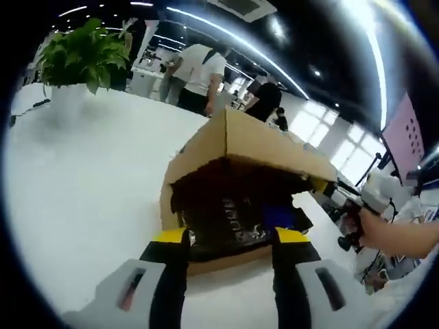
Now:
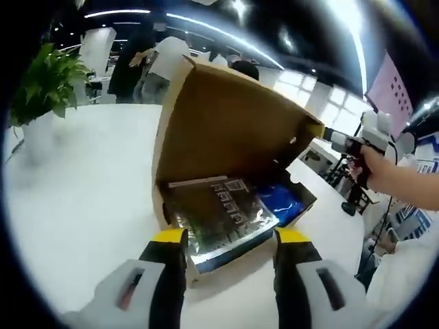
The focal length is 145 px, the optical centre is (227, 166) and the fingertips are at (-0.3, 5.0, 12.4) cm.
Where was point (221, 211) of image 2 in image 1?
[222, 217]
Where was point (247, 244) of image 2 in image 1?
[242, 248]
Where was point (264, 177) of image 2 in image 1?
[268, 196]
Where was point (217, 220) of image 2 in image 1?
[217, 223]
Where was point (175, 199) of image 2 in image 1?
[183, 198]
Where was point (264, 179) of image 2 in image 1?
[268, 198]
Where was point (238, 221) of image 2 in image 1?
[235, 228]
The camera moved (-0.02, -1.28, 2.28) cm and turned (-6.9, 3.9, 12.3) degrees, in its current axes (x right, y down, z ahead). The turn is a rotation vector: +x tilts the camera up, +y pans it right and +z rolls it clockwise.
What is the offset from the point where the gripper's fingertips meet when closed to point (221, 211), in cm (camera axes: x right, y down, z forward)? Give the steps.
In image 1: (222, 217)
Lens distortion: too large to triangulate
Depth by eye ≈ 20.5 cm
Right of the camera = (x − centre x) × depth / focal length = (221 − 227) × 20.5 / 145 = -0.8 cm
Down from the camera = (y − centre y) × depth / focal length = (211 − 166) × 20.5 / 145 = 6.4 cm
Offset = (right, down, depth) − fingertips = (-0.8, 6.4, 20.5) − (-0.3, 5.0, 12.4) = (-0.5, 1.4, 8.1) cm
If I closed now, would that point be between the fingertips? no
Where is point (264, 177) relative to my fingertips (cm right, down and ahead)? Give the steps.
In image 1: (268, 196)
Lens distortion: small
Corrected for the turn = (268, 196) rotated by (6.9, -3.9, -12.3) degrees = (261, 170)
Shift in y = 170 − 177 = -7 px, too small to triangulate
Depth by eye ≈ 32.5 cm
Right of the camera = (x − centre x) × depth / focal length = (264 − 227) × 32.5 / 145 = 8.3 cm
Down from the camera = (y − centre y) × depth / focal length = (177 − 166) × 32.5 / 145 = 2.5 cm
Offset = (right, down, depth) − fingertips = (8.3, 2.5, 32.5) − (-0.3, 5.0, 12.4) = (8.6, -2.5, 20.1) cm
If I closed now, would that point be between the fingertips? no
